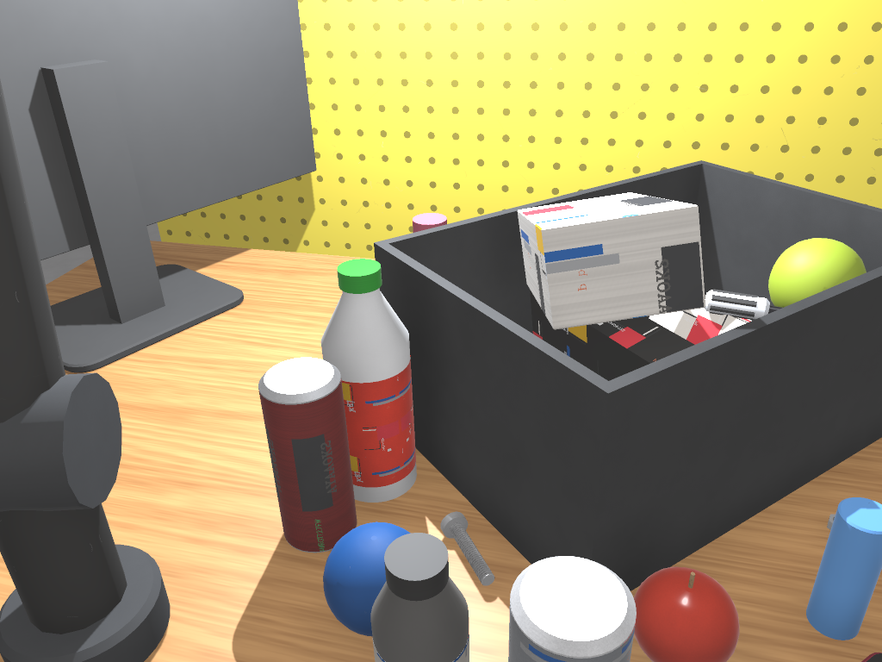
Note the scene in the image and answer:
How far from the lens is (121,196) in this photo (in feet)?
2.52

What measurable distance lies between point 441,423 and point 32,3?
54.6 centimetres

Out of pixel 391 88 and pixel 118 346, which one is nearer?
pixel 118 346

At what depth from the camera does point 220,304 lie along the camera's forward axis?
846 mm

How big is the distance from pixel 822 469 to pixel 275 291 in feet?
2.03

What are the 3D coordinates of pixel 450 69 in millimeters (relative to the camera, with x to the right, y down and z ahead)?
(12, -334, 929)

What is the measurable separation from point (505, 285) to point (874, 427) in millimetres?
325

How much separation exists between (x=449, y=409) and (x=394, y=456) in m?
0.05

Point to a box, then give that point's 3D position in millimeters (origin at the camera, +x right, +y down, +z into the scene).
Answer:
[612, 259], at (107, -45, 454)

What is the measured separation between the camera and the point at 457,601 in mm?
351

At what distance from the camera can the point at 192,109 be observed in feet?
2.73

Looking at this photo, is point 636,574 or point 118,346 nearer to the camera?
point 636,574

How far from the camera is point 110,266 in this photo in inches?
30.74

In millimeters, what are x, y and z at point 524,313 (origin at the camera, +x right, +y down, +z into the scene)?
(79, -17, 683)

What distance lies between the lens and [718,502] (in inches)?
19.51

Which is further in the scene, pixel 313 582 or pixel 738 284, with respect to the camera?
pixel 738 284

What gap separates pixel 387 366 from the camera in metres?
0.51

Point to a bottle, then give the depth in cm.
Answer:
(373, 384), 50.7 cm

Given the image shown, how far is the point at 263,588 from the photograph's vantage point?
1.600 ft
